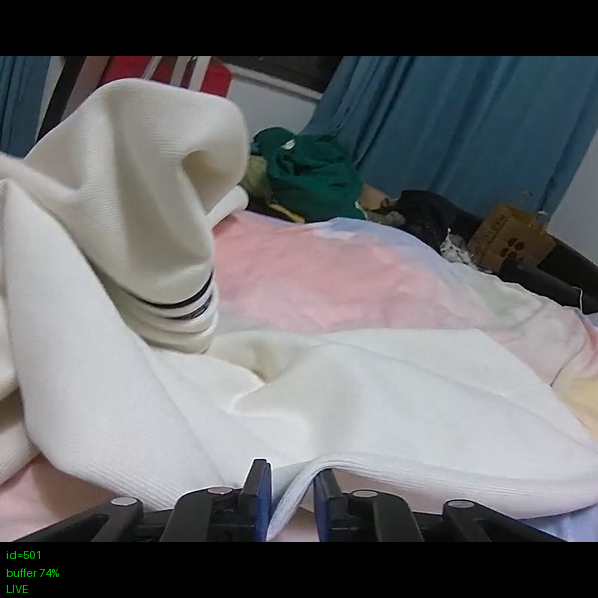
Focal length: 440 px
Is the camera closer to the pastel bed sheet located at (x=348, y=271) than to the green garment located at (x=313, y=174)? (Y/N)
Y
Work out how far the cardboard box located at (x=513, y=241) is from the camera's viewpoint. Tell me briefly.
The depth is 6.2 feet.
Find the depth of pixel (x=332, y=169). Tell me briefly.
I'd say 5.0 feet.
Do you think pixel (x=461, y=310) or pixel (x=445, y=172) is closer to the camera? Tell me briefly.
Pixel (x=461, y=310) is closer.
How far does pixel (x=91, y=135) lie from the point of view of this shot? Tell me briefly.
About 0.7 feet from the camera.
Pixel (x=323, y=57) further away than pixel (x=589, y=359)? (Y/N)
Y
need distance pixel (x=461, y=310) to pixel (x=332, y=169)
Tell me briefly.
Best guess: 3.3 feet.
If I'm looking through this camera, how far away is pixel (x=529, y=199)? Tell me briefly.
The depth is 6.8 feet.
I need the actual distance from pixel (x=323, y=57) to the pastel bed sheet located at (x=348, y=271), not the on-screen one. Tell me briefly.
Roughly 5.2 feet in a straight line.
